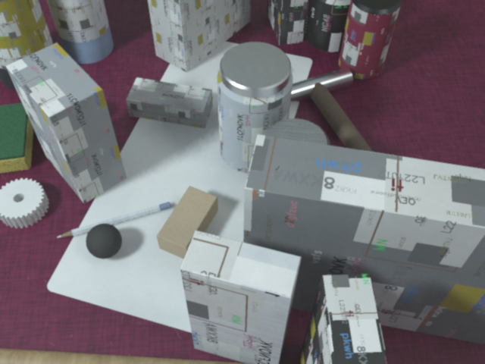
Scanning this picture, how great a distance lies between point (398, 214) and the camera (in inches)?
16.20

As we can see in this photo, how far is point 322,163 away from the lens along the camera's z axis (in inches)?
17.27

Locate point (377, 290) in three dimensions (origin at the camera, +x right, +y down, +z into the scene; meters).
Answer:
(0.129, 0.103, 0.514)

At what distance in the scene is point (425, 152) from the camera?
718mm

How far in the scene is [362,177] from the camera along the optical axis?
1.413 ft

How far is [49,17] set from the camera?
2.885ft

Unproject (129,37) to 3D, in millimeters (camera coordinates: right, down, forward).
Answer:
(-178, -228, 852)

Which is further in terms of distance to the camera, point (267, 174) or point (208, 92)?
point (208, 92)

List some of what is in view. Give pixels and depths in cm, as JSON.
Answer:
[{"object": "box", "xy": [238, 297], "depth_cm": 42.7}, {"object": "pencil", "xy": [119, 219], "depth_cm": 64.2}]

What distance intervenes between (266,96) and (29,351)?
13.97 inches

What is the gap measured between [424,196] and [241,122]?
0.830ft

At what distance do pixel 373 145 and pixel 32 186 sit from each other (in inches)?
17.26

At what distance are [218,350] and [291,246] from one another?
0.471ft

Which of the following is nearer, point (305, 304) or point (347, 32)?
point (305, 304)

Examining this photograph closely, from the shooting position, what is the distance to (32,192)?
64.7 centimetres

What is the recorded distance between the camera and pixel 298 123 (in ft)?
1.957

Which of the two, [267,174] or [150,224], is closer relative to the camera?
[267,174]

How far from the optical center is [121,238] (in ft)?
2.003
